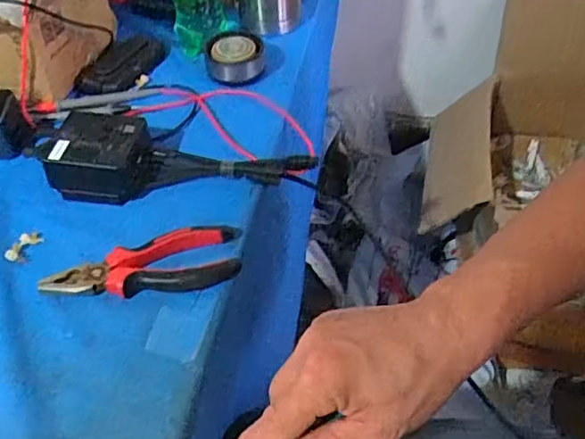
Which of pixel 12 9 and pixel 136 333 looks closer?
pixel 136 333

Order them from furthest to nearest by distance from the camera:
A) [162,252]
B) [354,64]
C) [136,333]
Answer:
[354,64]
[162,252]
[136,333]

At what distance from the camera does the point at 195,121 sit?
614 mm

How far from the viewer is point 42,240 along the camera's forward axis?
52.1 cm

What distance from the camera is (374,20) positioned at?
104.9 cm

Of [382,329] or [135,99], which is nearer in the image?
[382,329]

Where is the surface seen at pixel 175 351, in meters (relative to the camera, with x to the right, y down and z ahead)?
(-0.088, 0.099, 0.450)

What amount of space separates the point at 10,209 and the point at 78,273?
118mm

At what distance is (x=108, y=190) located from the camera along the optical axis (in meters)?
0.55

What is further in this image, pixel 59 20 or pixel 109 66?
pixel 109 66

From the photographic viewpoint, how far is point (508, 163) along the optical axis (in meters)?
1.07

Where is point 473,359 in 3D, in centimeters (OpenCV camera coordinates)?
(9.9, 7.7, 32.9)

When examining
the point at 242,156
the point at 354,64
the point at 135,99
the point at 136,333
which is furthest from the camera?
the point at 354,64

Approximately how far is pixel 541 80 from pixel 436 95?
0.19 m

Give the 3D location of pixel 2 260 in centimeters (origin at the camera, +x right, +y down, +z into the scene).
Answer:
(-24.4, 3.5, 50.5)

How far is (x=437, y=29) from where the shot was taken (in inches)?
39.54

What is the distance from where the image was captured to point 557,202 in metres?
0.37

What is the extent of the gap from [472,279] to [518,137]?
79.9cm

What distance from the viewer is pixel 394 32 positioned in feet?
3.60

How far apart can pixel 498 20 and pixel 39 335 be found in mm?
931

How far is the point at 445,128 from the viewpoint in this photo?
100.8cm

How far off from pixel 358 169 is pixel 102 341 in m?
0.75

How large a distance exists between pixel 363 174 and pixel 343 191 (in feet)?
0.16
